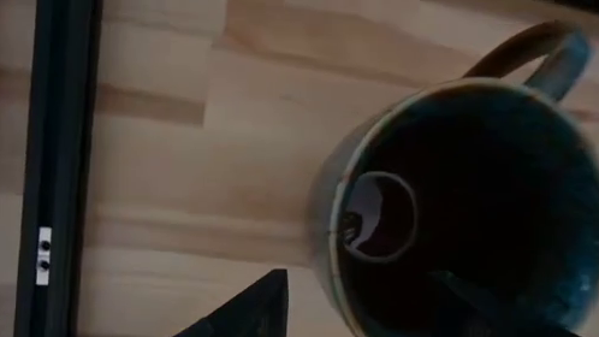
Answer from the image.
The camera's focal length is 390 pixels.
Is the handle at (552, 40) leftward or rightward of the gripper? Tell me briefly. I'm going with right.
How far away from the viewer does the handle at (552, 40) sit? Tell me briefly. Roughly 14 centimeters from the viewpoint.
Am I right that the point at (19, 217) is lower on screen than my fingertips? No.
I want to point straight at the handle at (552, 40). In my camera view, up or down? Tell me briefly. Move up in the image.
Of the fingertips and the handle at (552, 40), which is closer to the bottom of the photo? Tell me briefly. The fingertips are closer to the bottom edge than the handle at (552, 40).
